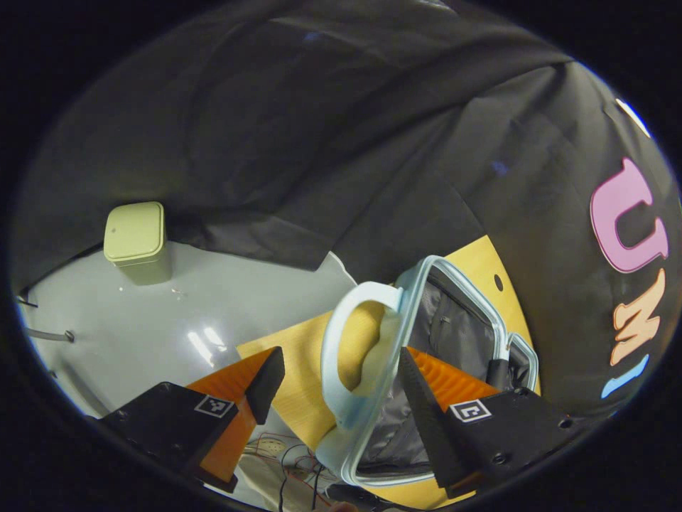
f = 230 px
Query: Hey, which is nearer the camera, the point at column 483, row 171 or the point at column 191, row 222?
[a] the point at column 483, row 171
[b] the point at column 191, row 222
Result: [a] the point at column 483, row 171
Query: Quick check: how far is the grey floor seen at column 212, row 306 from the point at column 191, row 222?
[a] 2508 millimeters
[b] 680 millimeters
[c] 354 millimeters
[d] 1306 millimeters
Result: [c] 354 millimeters
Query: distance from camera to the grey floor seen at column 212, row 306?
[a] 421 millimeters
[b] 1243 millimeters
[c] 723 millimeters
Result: [c] 723 millimeters
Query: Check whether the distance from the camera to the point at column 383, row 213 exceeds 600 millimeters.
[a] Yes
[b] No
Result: [a] Yes
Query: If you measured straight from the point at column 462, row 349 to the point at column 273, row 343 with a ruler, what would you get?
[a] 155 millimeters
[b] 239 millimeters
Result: [b] 239 millimeters
